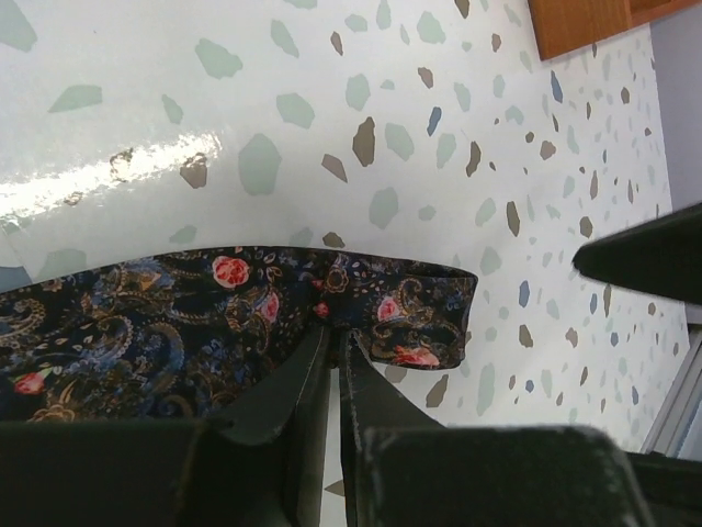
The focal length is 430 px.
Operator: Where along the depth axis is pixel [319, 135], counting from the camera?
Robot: Depth: 16.0cm.
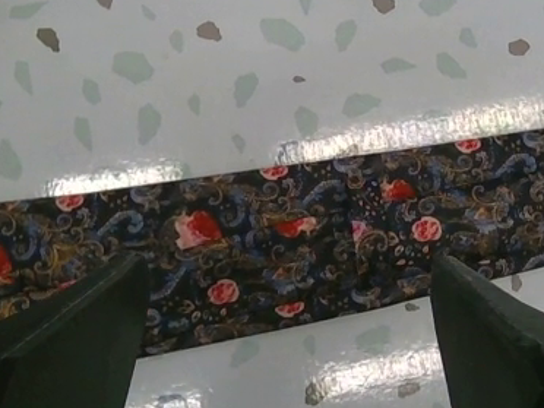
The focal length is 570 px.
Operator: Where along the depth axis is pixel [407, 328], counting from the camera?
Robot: Depth: 24.4cm.
